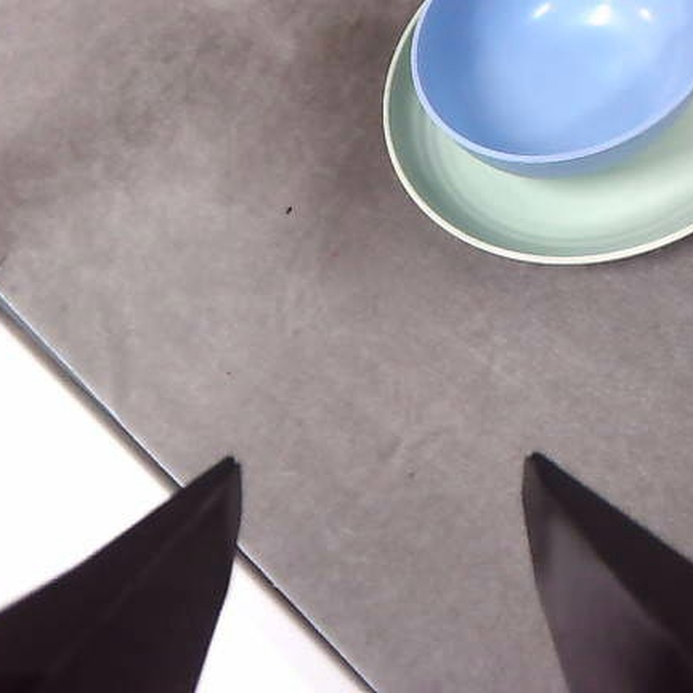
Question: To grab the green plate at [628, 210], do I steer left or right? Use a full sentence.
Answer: The side of the gripper that the green plate at [628, 210] is on is the right.

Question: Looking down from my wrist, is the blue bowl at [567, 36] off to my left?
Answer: no

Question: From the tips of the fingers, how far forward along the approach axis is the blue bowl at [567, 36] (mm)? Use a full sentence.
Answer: Looking down the gripper's axis, the fingertips are behind the blue bowl at [567, 36] by 294 mm.

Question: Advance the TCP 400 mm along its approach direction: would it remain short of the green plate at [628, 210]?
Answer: no

